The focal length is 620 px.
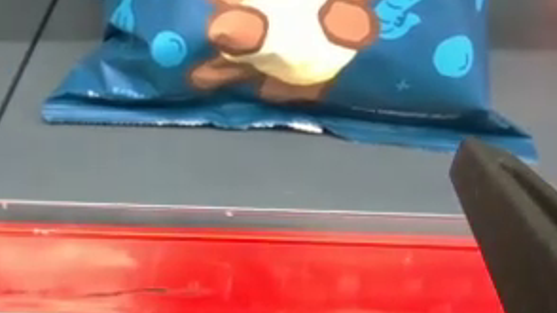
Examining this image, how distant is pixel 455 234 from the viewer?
25.2 cm

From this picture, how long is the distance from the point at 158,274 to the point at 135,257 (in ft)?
0.039

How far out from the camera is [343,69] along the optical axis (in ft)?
0.875

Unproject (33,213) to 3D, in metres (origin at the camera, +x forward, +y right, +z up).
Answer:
(0.234, -0.098, -0.023)

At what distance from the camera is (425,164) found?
277 millimetres

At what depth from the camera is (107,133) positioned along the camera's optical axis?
272mm

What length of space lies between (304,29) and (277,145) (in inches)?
2.02

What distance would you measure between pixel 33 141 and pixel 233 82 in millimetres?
93

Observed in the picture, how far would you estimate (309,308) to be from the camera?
0.834ft

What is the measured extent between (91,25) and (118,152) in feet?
0.397

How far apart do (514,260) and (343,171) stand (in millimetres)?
160

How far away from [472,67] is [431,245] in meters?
0.077

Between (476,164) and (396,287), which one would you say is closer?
(476,164)

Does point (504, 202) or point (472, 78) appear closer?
point (504, 202)

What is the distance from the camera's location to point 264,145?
0.277 meters

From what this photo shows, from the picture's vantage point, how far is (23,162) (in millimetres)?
251

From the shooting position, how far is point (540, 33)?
15.45 inches

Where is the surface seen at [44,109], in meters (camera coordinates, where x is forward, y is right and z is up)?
(0.275, -0.109, 0.022)

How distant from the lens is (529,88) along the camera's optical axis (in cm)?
33.8

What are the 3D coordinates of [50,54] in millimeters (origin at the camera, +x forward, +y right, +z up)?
(322, -124, 56)
